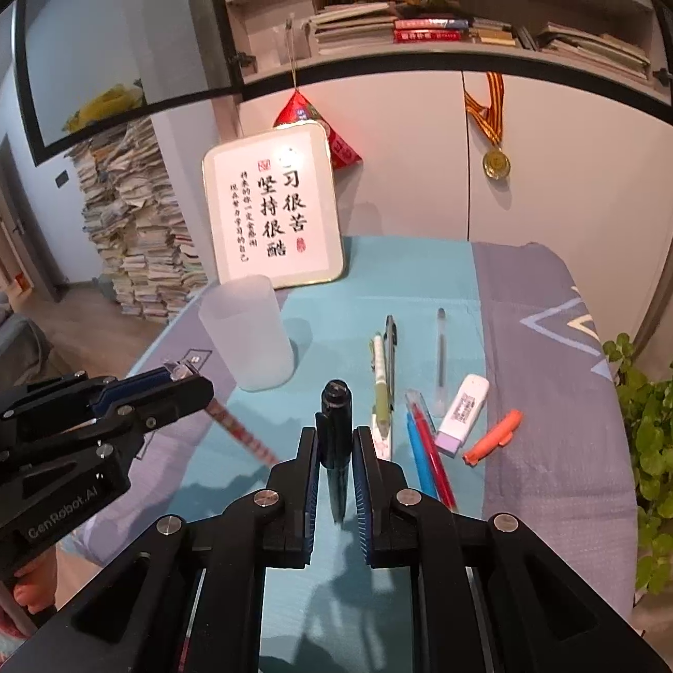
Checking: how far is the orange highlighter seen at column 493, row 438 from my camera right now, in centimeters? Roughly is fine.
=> 23 centimeters
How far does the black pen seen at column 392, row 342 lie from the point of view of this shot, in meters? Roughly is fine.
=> 0.33 meters
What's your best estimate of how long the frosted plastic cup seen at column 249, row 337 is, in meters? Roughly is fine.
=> 0.12 meters
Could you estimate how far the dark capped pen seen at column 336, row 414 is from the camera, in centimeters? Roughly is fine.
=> 10 centimeters
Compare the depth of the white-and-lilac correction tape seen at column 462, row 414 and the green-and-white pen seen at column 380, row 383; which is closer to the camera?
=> the white-and-lilac correction tape
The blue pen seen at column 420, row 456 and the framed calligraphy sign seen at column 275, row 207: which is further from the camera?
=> the framed calligraphy sign
